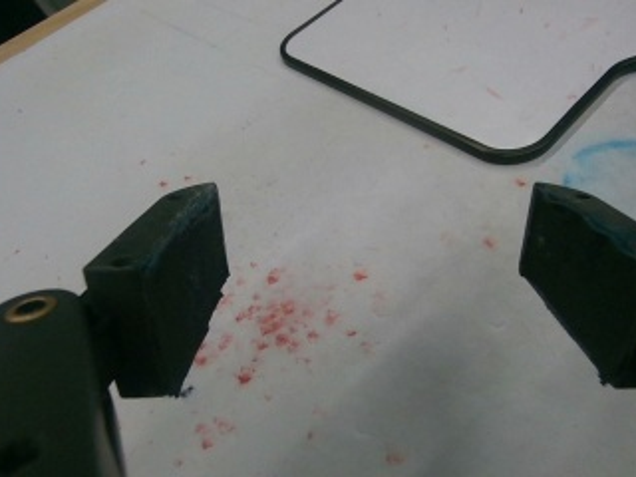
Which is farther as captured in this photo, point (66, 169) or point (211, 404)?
point (66, 169)

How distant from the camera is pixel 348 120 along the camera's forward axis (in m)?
0.198

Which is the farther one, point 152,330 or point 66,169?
point 66,169

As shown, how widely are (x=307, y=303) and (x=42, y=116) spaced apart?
0.226m

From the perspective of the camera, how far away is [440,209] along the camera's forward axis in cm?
15.7

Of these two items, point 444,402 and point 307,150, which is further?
point 307,150

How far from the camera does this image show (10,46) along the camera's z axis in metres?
0.401

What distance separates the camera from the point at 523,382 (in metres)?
0.117

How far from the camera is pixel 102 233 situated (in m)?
0.199

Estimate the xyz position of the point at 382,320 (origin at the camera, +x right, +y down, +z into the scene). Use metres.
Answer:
(0.021, 0.027, 0.139)

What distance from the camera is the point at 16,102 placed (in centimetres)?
29.4

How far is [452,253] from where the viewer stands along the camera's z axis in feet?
0.478

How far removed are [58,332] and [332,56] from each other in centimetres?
19.6

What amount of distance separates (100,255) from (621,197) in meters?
0.155

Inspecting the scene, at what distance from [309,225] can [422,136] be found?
0.062m

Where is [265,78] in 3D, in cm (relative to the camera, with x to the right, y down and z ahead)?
(-2.8, -8.6, 23.6)

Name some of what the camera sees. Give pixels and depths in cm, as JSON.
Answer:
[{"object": "board", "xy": [487, 68], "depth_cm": 18.8}]

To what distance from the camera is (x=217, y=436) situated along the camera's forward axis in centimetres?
13.3
